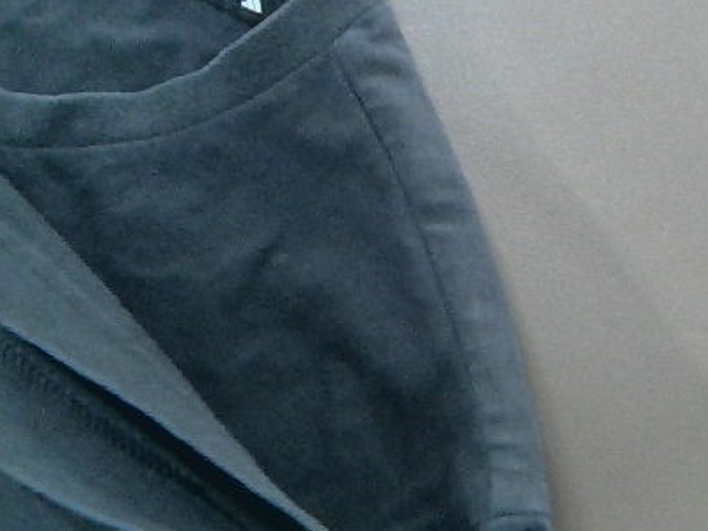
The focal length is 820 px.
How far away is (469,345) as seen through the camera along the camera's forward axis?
20.1cm

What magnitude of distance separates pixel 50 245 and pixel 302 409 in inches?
3.11

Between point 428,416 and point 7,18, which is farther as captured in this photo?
point 7,18

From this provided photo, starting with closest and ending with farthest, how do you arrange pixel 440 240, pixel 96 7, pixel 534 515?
1. pixel 534 515
2. pixel 440 240
3. pixel 96 7

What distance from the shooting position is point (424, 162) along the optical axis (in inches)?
8.35

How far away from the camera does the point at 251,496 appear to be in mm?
190

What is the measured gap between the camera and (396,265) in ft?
0.687

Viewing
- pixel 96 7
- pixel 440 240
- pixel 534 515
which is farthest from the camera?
pixel 96 7

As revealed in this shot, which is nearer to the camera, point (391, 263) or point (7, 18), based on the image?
point (391, 263)

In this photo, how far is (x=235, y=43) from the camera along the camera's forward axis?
22.0 cm

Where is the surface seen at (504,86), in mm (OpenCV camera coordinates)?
(40, -47, 215)

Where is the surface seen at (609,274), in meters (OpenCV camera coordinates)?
(0.064, 0.002, 0.204)

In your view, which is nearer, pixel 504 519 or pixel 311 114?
pixel 504 519

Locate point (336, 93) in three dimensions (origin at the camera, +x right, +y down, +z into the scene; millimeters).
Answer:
(-5, -45, 217)

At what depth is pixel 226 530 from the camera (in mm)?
194

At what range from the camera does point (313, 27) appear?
0.218 metres

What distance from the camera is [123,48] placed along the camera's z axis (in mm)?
230

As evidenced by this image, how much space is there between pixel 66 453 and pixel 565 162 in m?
0.143

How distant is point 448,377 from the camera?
0.200m

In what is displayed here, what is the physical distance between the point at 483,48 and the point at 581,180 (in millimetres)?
44

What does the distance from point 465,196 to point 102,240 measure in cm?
9.8

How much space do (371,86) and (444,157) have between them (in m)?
0.027

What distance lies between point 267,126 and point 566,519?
12.6 centimetres
